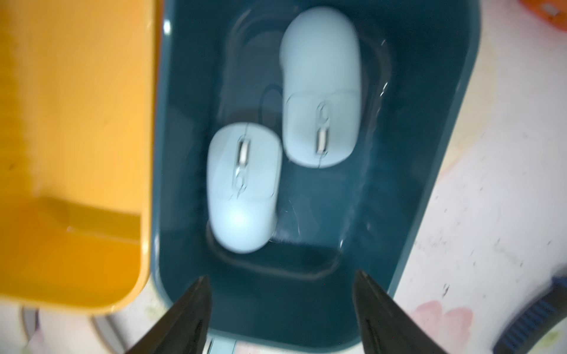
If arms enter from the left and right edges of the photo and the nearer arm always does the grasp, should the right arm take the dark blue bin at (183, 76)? no
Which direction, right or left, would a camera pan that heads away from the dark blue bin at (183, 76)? right
